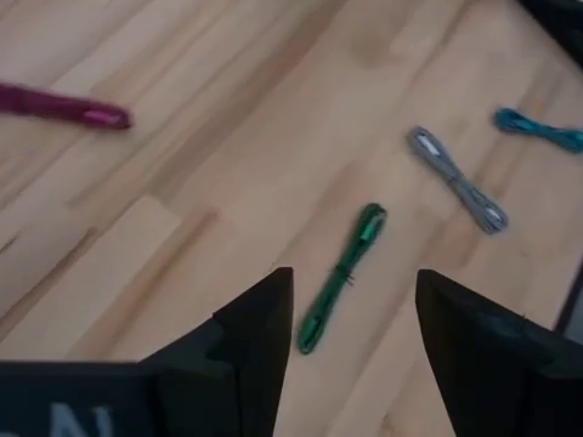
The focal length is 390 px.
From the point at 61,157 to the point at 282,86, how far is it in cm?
21.8

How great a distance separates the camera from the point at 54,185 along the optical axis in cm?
34.8

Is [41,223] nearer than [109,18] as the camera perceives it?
Yes

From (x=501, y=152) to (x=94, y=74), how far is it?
1.540ft

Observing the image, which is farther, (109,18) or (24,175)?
(109,18)

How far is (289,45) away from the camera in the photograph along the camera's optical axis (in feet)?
1.42

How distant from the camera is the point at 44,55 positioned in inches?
14.32

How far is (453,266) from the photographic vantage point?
443mm

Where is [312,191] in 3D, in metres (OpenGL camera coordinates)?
(0.023, 0.028, -0.411)

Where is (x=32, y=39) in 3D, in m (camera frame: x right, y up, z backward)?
(-0.227, 0.157, -0.363)

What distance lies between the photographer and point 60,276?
1.106 feet

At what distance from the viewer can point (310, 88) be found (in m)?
0.43

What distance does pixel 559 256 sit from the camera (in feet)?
1.61

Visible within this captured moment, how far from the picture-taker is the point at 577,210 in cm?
51.3

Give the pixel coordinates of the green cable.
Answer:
[339,279]

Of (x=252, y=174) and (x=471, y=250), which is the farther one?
(x=471, y=250)

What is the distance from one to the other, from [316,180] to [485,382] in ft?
1.16

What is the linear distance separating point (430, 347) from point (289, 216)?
311 mm
